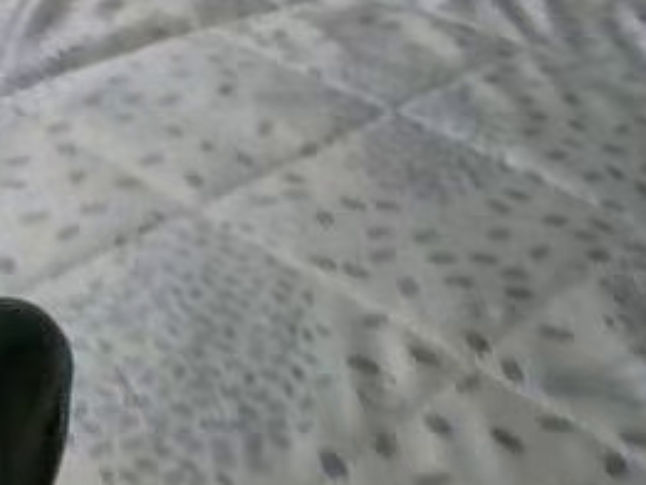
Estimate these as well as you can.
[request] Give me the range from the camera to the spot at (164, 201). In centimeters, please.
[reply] 30.4 centimeters or so.
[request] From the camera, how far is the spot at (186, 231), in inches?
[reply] Approximately 11.5 inches.
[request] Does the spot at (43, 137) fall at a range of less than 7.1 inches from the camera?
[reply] nope
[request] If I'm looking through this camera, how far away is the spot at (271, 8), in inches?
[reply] About 17.3 inches.
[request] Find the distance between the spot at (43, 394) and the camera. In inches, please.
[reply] The spot at (43, 394) sits about 3.7 inches away.
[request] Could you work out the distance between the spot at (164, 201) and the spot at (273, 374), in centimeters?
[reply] Somewhere around 8.2 centimeters.
